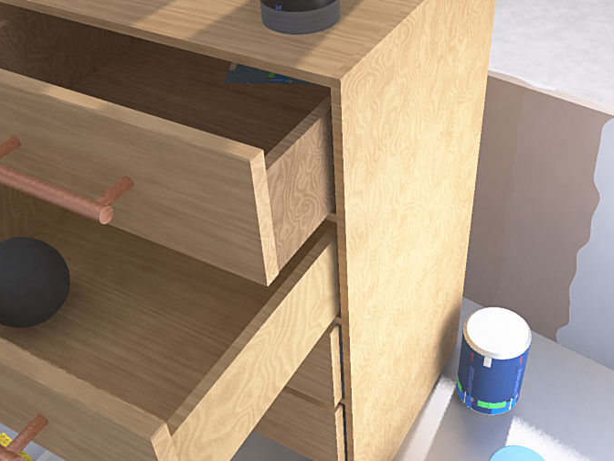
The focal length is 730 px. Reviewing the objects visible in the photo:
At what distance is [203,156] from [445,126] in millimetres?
279

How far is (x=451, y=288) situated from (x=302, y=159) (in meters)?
0.43

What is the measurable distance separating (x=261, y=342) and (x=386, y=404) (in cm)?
29.8

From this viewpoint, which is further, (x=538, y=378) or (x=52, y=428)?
(x=538, y=378)

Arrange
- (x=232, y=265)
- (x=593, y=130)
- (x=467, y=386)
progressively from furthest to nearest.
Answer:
1. (x=593, y=130)
2. (x=467, y=386)
3. (x=232, y=265)

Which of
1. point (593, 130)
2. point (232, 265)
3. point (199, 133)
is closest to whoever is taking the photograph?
point (199, 133)

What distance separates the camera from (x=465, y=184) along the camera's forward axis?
72.2 cm

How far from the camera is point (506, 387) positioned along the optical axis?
804 millimetres

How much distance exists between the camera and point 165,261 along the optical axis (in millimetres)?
606

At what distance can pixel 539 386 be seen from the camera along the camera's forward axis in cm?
86.6

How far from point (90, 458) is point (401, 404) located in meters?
0.40

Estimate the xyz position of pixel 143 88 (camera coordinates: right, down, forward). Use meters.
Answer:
(-0.136, -0.118, 0.616)

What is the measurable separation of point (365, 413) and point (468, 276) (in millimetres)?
578

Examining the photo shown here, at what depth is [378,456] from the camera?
74.9 centimetres

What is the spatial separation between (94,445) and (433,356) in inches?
19.08

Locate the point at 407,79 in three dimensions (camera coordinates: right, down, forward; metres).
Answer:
(0.069, -0.104, 0.500)

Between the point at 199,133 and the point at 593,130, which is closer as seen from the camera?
the point at 199,133

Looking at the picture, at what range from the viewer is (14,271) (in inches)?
20.41

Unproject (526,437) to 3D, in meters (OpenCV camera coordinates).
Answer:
(0.248, 0.234, 0.815)

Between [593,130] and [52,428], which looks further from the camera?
[593,130]

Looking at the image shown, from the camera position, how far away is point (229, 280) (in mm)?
585

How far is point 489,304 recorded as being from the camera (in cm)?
119.4

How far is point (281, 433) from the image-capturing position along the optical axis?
2.261 ft
